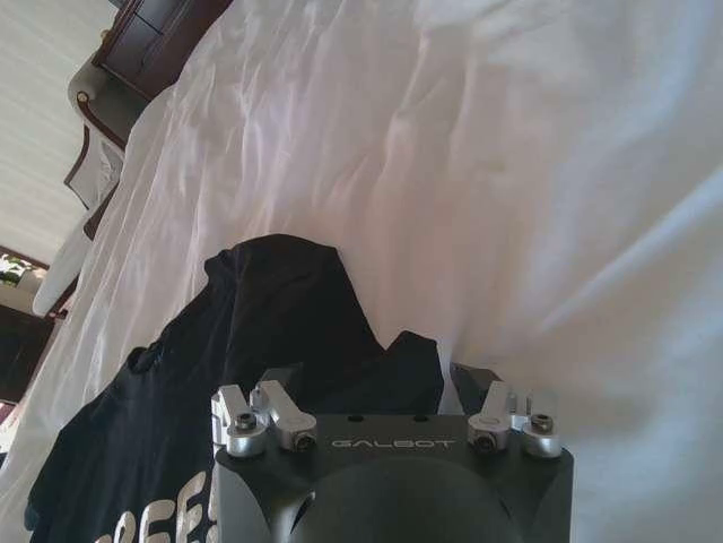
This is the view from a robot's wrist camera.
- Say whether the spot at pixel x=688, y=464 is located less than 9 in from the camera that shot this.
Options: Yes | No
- Yes
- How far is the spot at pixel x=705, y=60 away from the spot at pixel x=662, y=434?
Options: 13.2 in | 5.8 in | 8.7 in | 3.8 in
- 5.8 in
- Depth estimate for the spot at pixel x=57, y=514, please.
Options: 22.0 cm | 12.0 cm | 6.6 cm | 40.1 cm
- 40.1 cm
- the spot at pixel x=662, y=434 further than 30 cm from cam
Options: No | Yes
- No
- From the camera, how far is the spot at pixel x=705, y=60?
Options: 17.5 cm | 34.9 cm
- 17.5 cm
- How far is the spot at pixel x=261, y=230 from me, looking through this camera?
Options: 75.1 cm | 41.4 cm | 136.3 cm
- 41.4 cm
